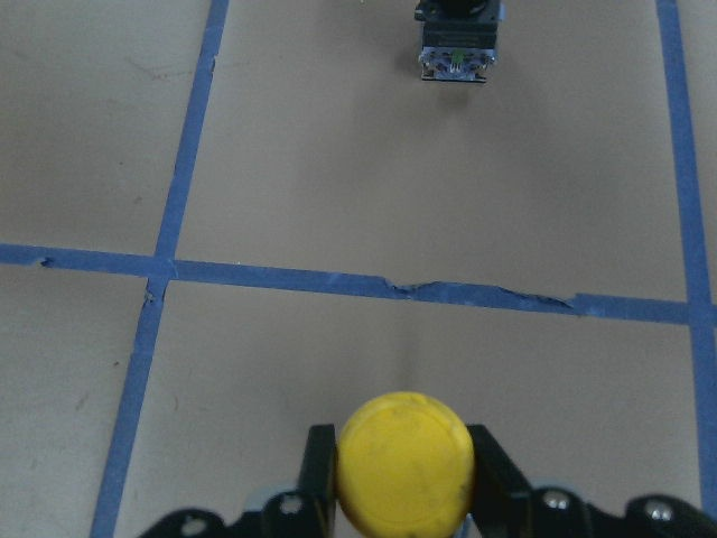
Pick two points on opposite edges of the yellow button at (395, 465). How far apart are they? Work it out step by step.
True size: about 3.6 cm
Endpoints: (337, 465), (474, 465)
Apparent size = 474 - 337 = 137 px
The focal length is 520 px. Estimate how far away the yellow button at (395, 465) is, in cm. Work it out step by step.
Depth = focal length * true size / apparent size = 520 * 3.6 / 137 = 13.7 cm
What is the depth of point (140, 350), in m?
0.236
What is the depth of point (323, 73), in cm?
26.6
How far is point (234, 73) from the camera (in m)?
0.270
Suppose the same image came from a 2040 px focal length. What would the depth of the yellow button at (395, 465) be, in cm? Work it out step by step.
Depth = focal length * true size / apparent size = 2040 * 3.6 / 137 = 53.6 cm
